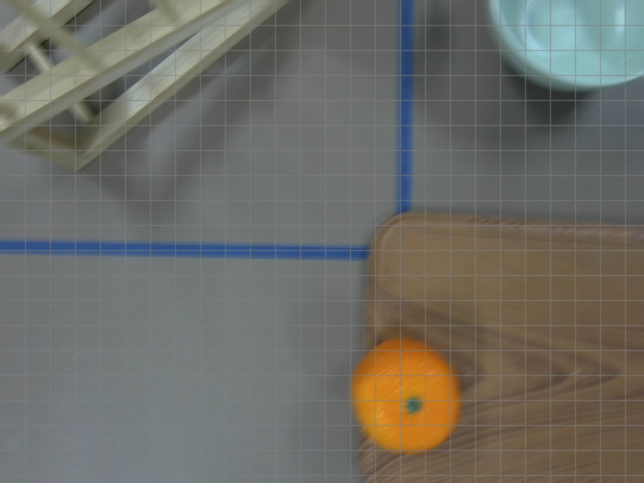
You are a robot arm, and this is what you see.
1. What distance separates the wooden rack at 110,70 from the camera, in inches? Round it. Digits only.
11
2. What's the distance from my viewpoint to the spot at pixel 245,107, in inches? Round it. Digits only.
14
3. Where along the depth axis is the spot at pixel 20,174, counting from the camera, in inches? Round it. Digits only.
14
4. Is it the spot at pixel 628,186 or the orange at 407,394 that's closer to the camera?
orange at 407,394
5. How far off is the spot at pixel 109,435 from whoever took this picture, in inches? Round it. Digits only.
14
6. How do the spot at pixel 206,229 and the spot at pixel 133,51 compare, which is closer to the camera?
spot at pixel 133,51
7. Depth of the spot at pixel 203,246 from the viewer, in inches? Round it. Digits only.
14
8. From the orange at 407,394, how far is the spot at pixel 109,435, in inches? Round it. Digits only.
9
